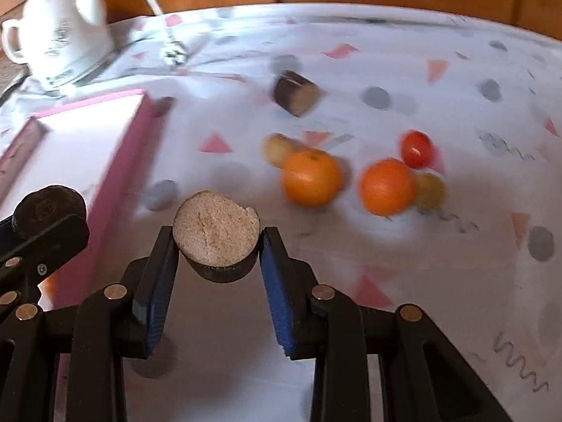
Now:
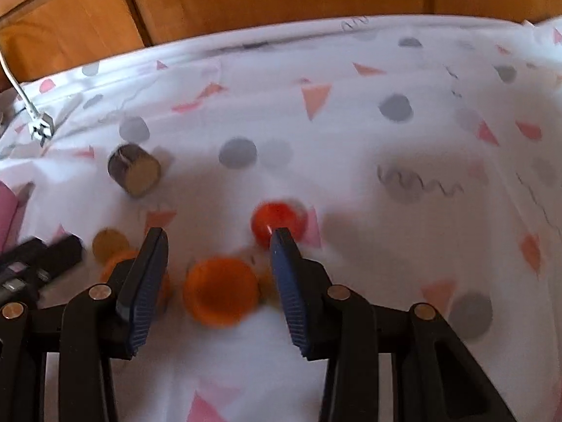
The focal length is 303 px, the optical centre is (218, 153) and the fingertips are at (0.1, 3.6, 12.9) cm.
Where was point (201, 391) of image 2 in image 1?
[366, 270]
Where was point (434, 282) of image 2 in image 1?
[516, 212]
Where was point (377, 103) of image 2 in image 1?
[477, 84]
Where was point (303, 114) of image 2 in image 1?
[424, 80]
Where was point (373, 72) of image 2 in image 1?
[473, 61]
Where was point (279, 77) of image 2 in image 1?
[401, 49]
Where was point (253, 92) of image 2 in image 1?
[389, 53]
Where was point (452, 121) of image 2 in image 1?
[528, 110]
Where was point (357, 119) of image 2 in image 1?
[463, 92]
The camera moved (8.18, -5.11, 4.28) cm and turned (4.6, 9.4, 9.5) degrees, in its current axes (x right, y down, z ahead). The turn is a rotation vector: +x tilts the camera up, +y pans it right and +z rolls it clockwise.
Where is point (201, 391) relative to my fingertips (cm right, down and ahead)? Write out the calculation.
Same point in image 1: (366, 270)
Lens distortion: too large to triangulate
Depth ≈ 11.9 cm
Right of the camera ≈ -0.9 cm
Down from the camera ≈ 12.1 cm
Offset = (right, down, depth) − fingertips = (-0.9, 12.1, 11.9) − (0.1, 3.6, 12.9) = (-1.0, 8.5, -1.0) cm
If I closed now, would that point be between the fingertips? no
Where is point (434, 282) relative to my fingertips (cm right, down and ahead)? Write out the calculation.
Same point in image 1: (516, 212)
Lens distortion: too large to triangulate
Depth ≈ 12.6 cm
Right of the camera ≈ 12.1 cm
Down from the camera ≈ 7.2 cm
Offset = (right, down, depth) − fingertips = (12.1, 7.2, 12.6) − (0.1, 3.6, 12.9) = (12.0, 3.6, -0.3) cm
If I closed now, would that point be between the fingertips? no
